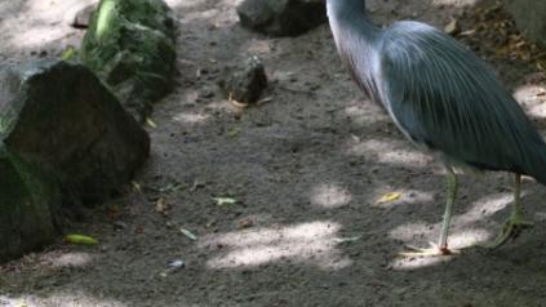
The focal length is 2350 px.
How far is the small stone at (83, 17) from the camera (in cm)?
1511.7
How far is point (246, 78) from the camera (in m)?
12.90
